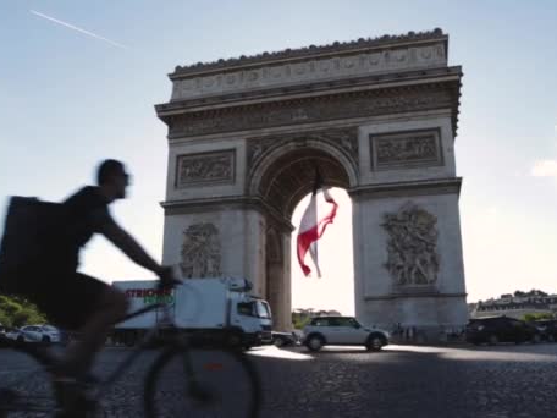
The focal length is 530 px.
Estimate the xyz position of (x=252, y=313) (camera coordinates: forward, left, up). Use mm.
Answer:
(19464, 959, -3840)

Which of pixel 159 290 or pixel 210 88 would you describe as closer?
pixel 159 290

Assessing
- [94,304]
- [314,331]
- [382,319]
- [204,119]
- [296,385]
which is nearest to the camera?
[94,304]

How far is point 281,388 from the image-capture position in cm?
637

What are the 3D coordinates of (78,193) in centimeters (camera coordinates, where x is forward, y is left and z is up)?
(301, 112, 9)

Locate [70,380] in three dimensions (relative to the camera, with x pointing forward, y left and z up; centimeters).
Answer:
(276, 107, -88)

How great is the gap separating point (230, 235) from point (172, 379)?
2184cm

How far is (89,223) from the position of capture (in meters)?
2.99

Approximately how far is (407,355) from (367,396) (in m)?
8.22

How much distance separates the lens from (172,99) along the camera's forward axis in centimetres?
2788

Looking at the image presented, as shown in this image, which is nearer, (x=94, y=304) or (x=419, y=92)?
(x=94, y=304)

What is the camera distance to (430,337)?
819 inches

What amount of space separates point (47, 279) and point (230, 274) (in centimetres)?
2163

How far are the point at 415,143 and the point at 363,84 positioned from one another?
364 cm

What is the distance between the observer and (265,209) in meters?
26.2

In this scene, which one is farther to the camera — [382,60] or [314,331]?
[382,60]

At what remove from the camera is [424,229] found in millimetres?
22104

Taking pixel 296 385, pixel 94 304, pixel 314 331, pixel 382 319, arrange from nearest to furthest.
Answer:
pixel 94 304 → pixel 296 385 → pixel 314 331 → pixel 382 319

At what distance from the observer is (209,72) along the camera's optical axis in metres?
27.5

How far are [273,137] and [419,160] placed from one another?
7.09 metres

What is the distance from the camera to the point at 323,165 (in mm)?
27598

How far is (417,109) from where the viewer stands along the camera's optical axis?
933 inches

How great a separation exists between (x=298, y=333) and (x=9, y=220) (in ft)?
111
